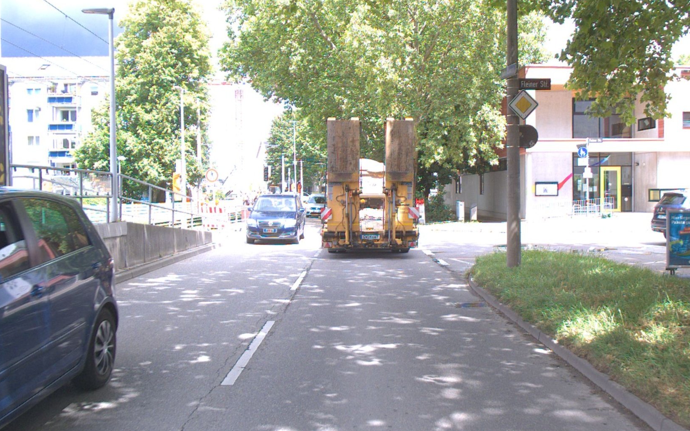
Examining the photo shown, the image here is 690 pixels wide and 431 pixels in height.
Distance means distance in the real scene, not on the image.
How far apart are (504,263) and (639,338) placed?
6.76m

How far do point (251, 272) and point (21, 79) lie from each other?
7174cm

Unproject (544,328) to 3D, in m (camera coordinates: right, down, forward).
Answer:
(2.21, 1.20, 7.50)

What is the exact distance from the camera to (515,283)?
1010 cm

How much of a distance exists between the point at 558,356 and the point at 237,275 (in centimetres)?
834

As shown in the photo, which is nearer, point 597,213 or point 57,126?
point 597,213

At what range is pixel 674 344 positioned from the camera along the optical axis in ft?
18.2

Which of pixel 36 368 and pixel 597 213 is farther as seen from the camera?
pixel 597 213

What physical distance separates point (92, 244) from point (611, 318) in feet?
16.4

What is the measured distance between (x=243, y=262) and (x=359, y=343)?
9.52 metres

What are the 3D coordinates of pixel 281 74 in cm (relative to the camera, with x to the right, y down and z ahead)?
(-380, -805, 4088)

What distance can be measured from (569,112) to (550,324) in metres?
34.1

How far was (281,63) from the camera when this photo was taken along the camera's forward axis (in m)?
38.0

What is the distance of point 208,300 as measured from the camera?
10.3 metres

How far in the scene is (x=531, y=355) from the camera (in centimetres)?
677

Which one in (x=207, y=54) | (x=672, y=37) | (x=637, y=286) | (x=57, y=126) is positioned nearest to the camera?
(x=637, y=286)

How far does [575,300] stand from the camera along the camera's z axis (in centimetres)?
796

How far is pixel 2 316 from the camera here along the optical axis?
3893 millimetres

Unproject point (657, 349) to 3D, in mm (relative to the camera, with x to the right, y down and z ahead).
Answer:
(2601, 1064, 5596)

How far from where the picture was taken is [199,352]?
6979 mm

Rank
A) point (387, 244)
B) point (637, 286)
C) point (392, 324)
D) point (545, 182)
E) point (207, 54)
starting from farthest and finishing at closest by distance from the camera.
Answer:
point (207, 54) > point (545, 182) > point (387, 244) > point (392, 324) > point (637, 286)

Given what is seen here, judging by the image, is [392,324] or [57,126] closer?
[392,324]

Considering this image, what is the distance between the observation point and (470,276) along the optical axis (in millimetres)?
13312
